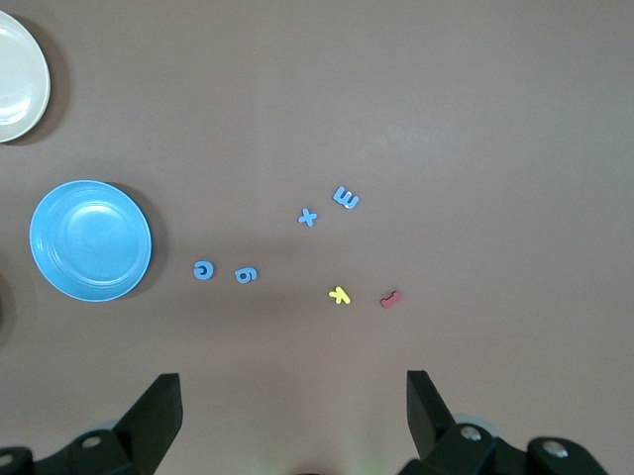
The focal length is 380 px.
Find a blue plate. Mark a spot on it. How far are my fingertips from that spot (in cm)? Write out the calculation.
Where the fingertips would meet: pixel (294, 378), depth ≈ 16.4 cm
Blue plate: pixel (91, 241), depth ≈ 62.7 cm
Forward = object depth − fingertip depth = 62.7 − 16.4 = 46.3 cm
Right of the fingertips ≈ -36.4 cm
Down from the fingertips ≈ -5.5 cm
Straight-line distance = √(forward² + right² + down²) = √(46.3² + (-36.4)² + (-5.5)²) = 59.2 cm
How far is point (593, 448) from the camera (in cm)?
66.7
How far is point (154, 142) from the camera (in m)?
0.608
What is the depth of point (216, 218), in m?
0.624
